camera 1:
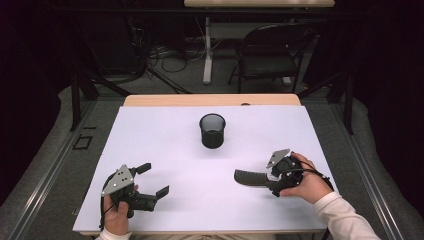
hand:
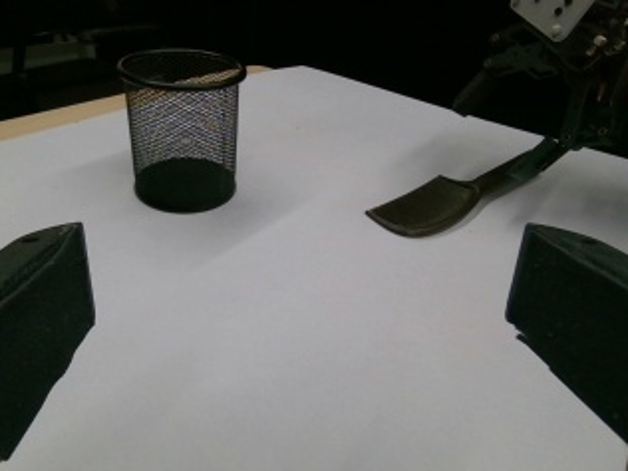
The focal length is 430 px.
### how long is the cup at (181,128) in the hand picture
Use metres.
0.128

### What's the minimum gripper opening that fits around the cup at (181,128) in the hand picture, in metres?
0.076

